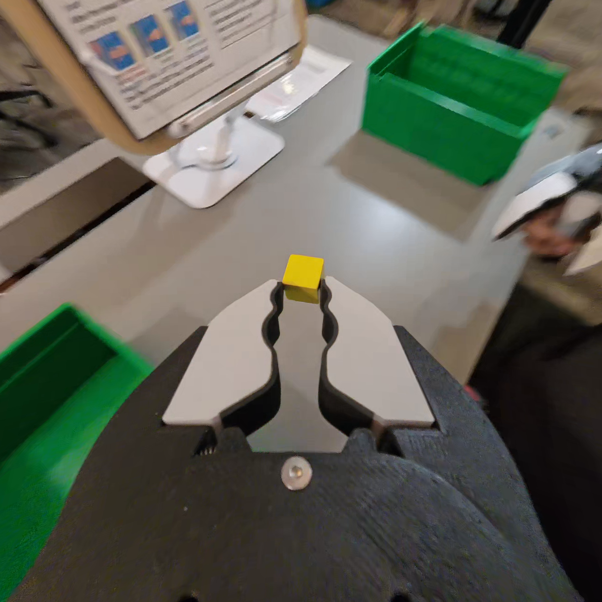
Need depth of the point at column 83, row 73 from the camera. 237 mm.
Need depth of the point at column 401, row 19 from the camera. 2192 mm.
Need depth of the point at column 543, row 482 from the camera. 295 mm.
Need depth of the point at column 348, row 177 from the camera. 472 mm.
